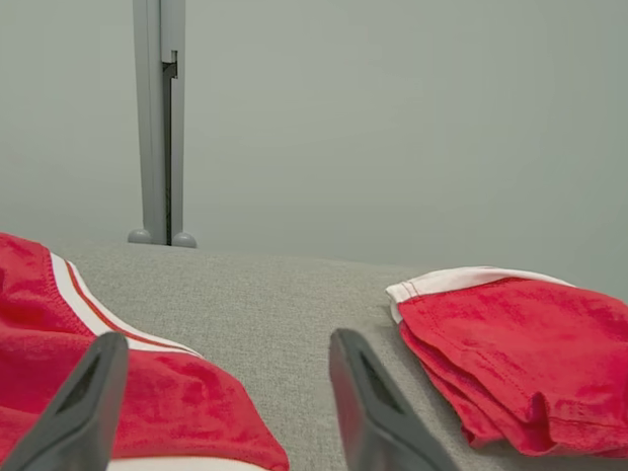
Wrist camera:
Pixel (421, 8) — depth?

Around 27.9 inches

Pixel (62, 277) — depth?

Around 10.3 inches

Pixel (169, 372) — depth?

Around 8.2 inches

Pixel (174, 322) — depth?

Around 12.5 inches

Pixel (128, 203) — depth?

Around 30.1 inches

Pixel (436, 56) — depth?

Around 28.7 inches

